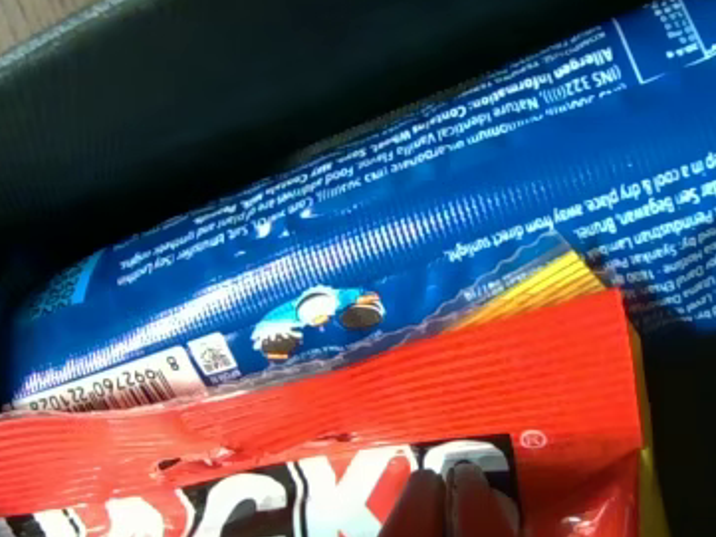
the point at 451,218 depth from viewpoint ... 9.4 cm
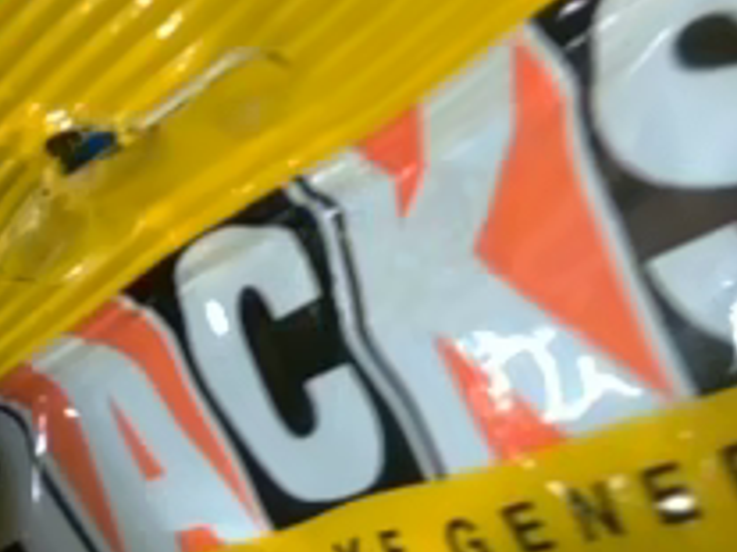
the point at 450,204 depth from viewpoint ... 6.9 cm
